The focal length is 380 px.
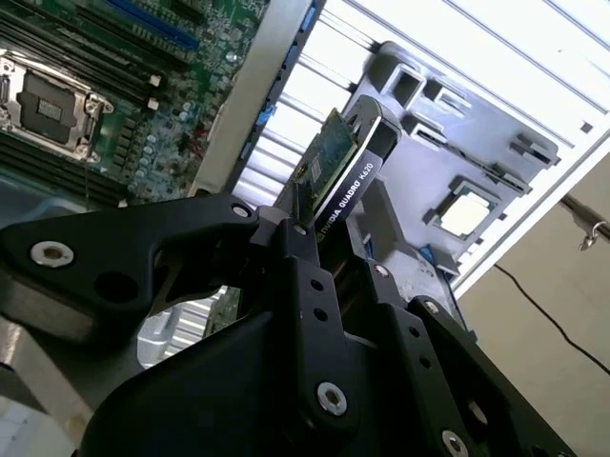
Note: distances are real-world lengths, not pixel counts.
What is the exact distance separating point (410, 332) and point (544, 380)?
93.78 inches

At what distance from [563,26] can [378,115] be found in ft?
1.06

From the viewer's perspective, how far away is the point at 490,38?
0.33 m

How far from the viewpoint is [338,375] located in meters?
0.07

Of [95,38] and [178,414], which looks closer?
[178,414]

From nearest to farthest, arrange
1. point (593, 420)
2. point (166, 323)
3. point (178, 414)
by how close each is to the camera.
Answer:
point (178, 414)
point (166, 323)
point (593, 420)

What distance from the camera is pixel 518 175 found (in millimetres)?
399

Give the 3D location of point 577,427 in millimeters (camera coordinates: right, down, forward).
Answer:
(1634, 1200, 2236)

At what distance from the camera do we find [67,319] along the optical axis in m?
0.06

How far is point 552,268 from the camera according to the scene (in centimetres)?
156.1

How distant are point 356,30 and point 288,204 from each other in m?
0.25

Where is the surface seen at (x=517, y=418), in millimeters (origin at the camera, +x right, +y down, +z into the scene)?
(45, 41, 80)

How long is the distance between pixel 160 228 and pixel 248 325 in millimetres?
29

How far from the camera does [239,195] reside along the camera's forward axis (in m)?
0.42

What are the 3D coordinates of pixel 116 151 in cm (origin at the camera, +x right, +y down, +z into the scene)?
(-17.9, -7.3, 35.9)

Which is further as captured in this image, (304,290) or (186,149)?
(186,149)

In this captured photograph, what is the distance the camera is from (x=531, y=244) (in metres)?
1.49

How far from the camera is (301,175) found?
166 mm

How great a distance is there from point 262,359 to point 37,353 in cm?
3.8

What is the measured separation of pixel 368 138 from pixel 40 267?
98 mm

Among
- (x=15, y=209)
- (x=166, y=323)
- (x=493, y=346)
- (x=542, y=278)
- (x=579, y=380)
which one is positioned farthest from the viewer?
(x=579, y=380)

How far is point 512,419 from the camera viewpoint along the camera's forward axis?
0.08m

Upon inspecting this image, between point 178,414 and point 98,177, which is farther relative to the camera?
point 98,177
